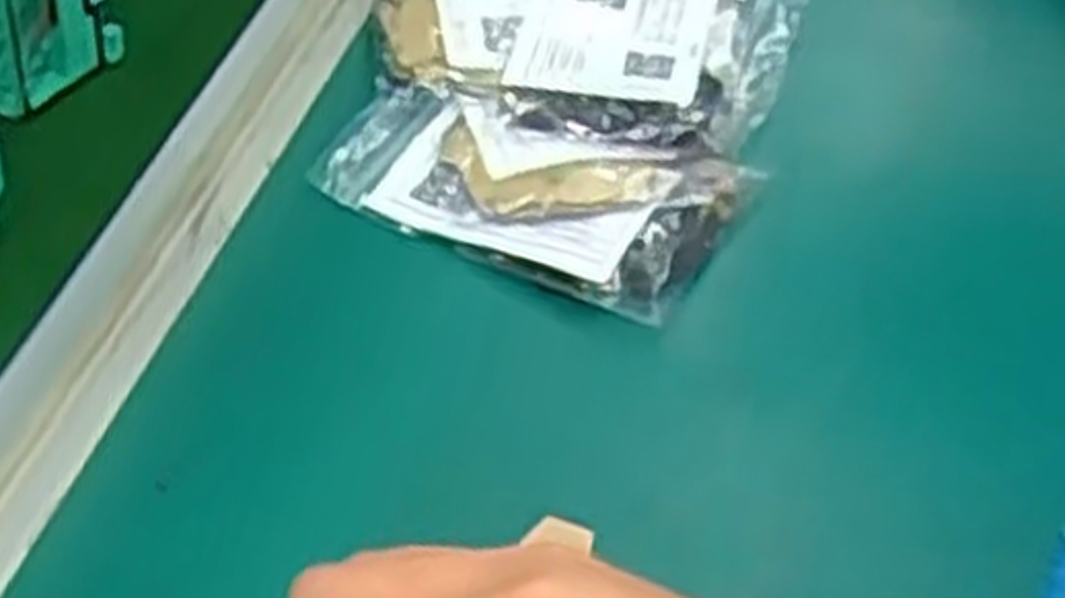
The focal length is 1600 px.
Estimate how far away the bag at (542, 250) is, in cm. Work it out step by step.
Edges: (324, 158), (719, 251)
Actual span: about 12.5 cm
Span in the image = sqrt((719 - 324)^2 + (251 - 158)^2) = 406 px
Depth = focal length * actual span / span in the image = 1600 * 12.5 / 406 = 49.3 cm
